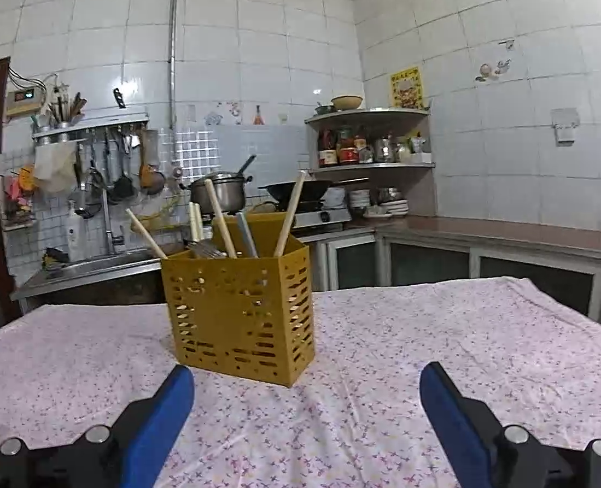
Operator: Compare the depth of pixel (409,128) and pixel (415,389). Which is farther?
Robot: Pixel (409,128)
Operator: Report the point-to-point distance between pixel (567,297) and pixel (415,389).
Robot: 3.1 ft
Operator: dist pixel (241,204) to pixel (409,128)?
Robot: 4.0 ft
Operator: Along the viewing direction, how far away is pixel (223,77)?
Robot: 5.7 ft
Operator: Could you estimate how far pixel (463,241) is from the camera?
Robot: 3.8 ft
